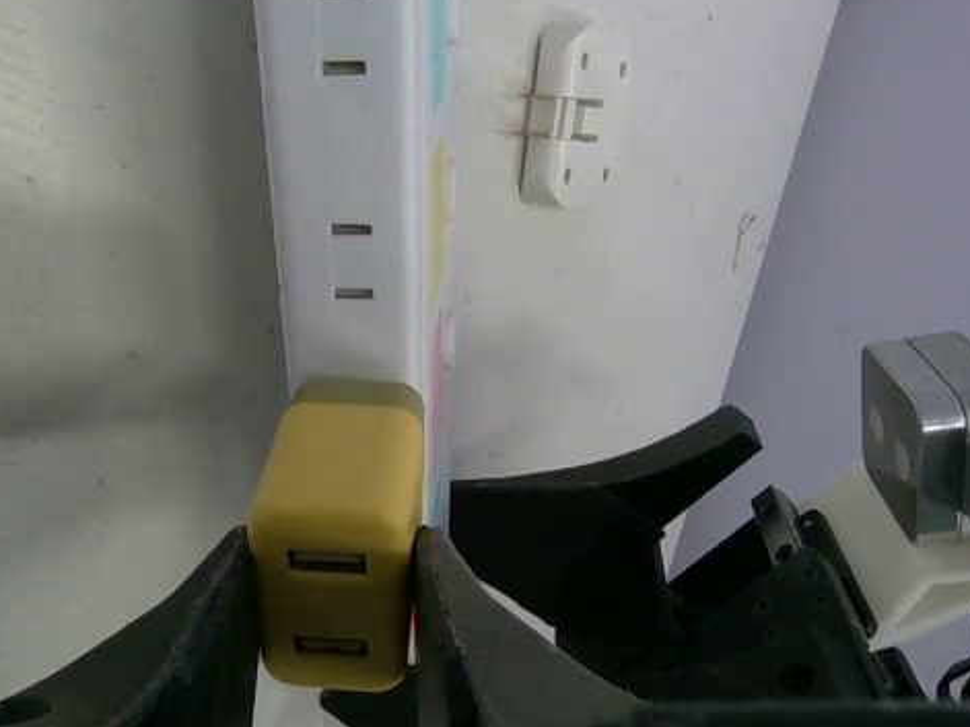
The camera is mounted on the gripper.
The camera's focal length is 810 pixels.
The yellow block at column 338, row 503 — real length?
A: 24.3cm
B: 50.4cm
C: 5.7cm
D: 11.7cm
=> C
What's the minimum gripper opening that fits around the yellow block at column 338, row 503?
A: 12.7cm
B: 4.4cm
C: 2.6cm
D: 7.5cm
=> C
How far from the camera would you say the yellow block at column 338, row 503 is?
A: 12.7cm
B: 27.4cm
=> A
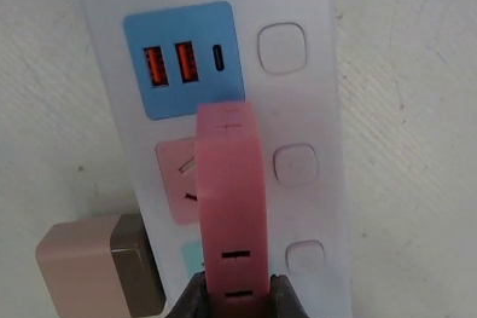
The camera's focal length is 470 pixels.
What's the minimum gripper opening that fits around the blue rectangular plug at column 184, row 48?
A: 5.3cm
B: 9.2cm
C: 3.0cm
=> C
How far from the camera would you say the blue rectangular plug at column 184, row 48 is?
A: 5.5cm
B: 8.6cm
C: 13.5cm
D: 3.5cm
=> C
